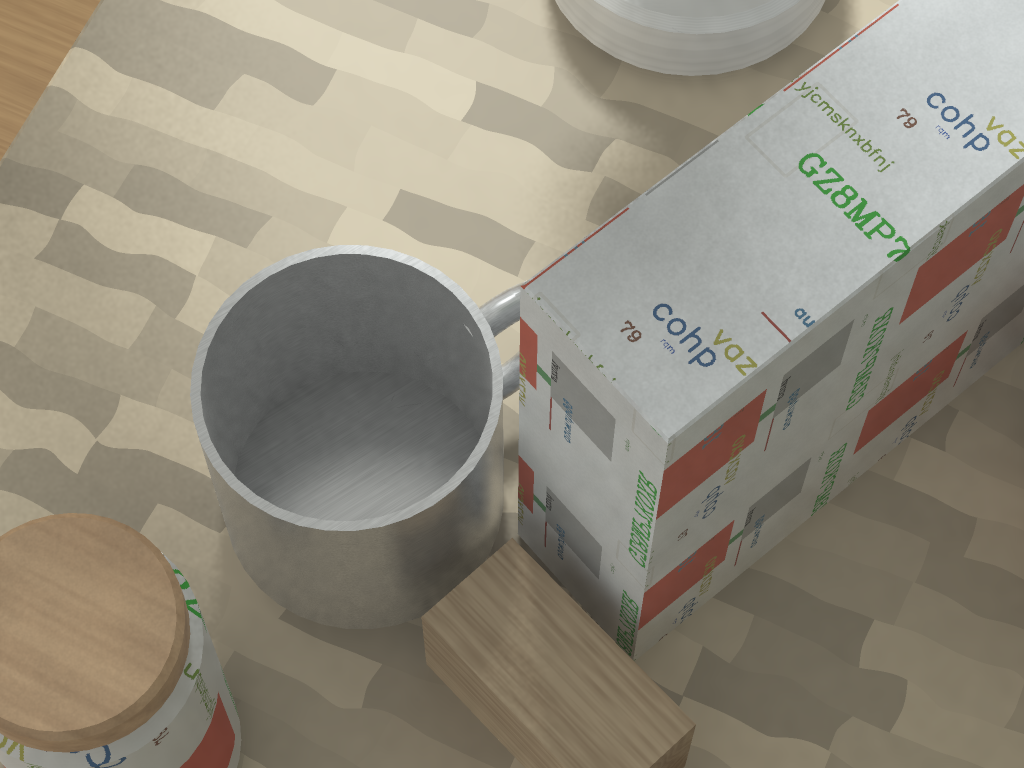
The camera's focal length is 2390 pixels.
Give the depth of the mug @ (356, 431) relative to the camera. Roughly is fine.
777 mm

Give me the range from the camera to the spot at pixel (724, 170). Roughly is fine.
614 mm

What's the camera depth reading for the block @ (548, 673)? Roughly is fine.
699 mm

